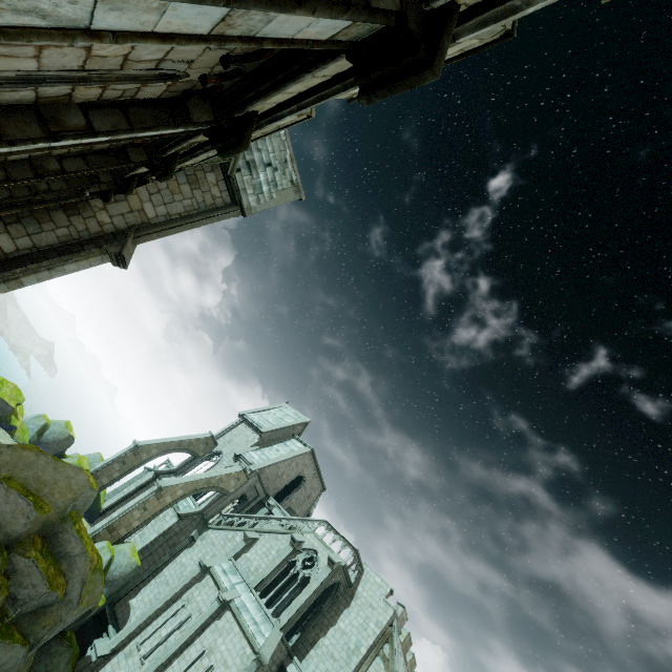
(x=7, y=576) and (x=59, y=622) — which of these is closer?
(x=7, y=576)

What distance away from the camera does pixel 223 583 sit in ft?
75.0

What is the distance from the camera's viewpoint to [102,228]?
1259 centimetres

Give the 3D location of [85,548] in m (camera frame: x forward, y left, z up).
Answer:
(17.20, 12.82, -10.89)

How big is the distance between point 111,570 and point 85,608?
545 cm

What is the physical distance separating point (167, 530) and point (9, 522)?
13.4 metres

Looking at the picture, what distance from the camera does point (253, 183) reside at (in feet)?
54.0

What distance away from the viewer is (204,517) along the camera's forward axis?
2791 centimetres

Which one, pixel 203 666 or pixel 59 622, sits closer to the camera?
pixel 59 622

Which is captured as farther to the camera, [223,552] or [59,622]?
[223,552]

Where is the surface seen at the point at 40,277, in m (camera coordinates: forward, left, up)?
(11.54, 10.15, 2.00)

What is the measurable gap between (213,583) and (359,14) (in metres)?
29.0

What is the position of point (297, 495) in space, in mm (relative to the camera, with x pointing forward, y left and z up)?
(35438, 4042, -16777)

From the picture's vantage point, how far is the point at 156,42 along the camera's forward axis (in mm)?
1812

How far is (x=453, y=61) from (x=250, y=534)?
96.4ft

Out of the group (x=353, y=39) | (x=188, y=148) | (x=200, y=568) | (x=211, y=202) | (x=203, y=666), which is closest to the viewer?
(x=353, y=39)

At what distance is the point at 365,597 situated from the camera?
23.2 metres

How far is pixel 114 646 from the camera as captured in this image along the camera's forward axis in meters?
20.0

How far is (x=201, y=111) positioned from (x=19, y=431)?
3047 centimetres

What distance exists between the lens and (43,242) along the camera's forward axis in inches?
456

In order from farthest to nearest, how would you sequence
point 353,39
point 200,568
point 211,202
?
point 200,568
point 211,202
point 353,39

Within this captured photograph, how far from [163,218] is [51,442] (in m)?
23.1

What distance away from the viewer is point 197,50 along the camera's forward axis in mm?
2887
